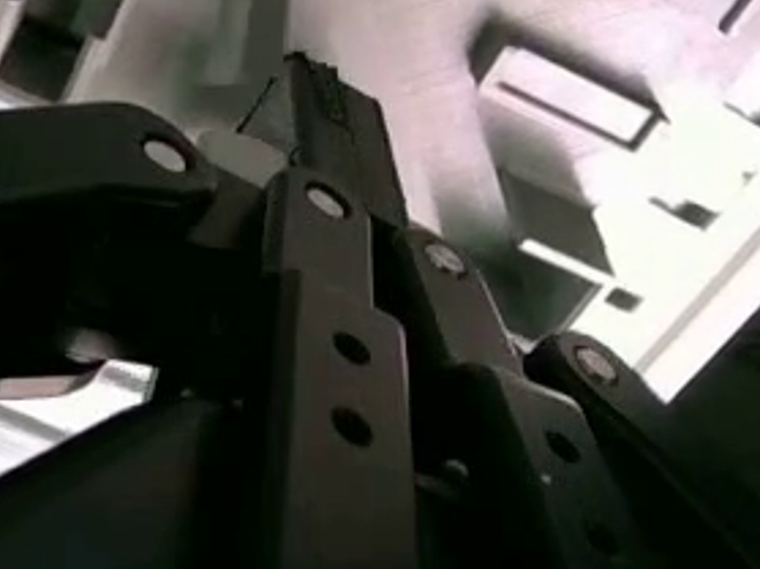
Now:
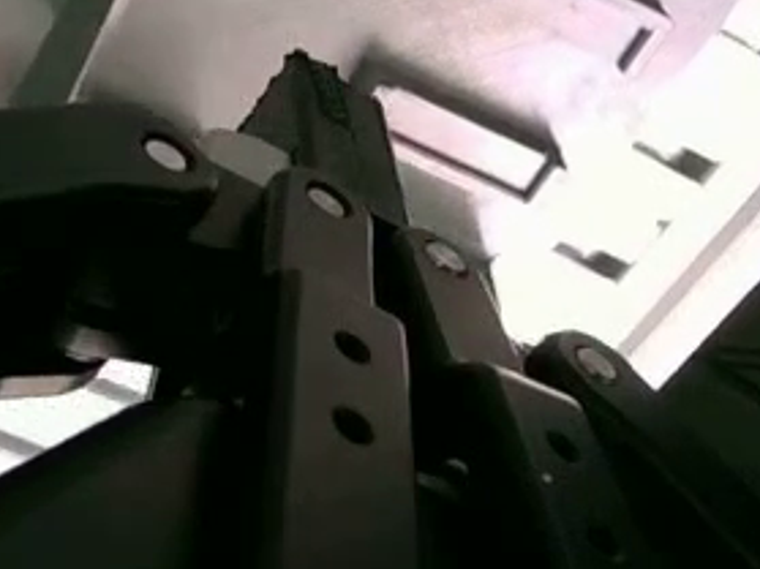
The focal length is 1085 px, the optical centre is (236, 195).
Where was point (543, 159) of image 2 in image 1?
[647, 113]
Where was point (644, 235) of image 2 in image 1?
[731, 186]
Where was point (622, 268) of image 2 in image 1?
[709, 217]
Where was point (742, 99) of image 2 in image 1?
out of view
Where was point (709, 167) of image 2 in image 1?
out of view
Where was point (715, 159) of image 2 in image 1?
out of view
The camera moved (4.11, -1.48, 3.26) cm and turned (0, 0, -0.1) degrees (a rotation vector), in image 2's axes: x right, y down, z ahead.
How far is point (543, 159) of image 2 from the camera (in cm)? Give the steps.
Same point in image 1: (647, 113)
Lens distortion: small
Without the rotation = (647, 113) rotated by (0, 0, 0.1) degrees = (647, 114)
Shift in x = 647 - 543 = 104 px
Pixels from centre = 647 - 236 = 411 px
Depth = (focal length * move right - pixels from centre * move ahead) / shift = (1085 * 4.11 - 411 * 3.26) / 104 = (4459.35 - 1339.86) / 104 = 3119.49 / 104 = 30.0 cm
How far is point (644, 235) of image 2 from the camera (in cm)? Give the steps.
Same point in image 1: (731, 186)
Lens distortion: small
Without the rotation = (731, 186) rotated by (0, 0, 0.1) degrees = (731, 187)
Shift in x = 731 - 644 = 87 px
Pixels from centre = 731 - 236 = 495 px
Depth = (focal length * move right - pixels from centre * move ahead) / shift = (1085 * 4.11 - 495 * 3.26) / 87 = (4459.35 - 1613.7) / 87 = 2845.65 / 87 = 32.7 cm
